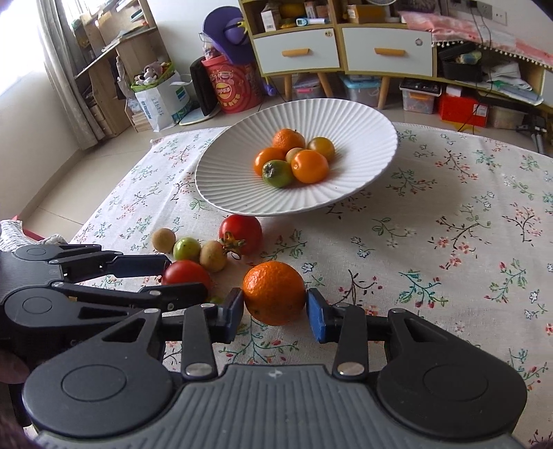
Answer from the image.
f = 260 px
(1) What depth would a depth sensor at the camera report for the surface at [375, 257]? [mm] Number only.
Solution: 188
(2) Who is nearer to the camera, the surface at [436, 140] or the surface at [267, 251]?
Solution: surface at [267, 251]
(3) State how much farther from the camera the floral tablecloth @ [449, 241] is than the surface at [468, 364]. [mm] Number only.
Solution: 132
(4) How much distance lies between the surface at [302, 389] and the floral tablecloth @ [449, 241], point to point? [mm] Number only.
Solution: 192
(5) I want the depth gap: how far behind the surface at [302, 389] is the surface at [262, 201]? [mm] Number only.
Solution: 171
(6) How far apart, point to point, are the surface at [375, 257] and the surface at [267, 251]? [mm] Number only.
Solution: 90
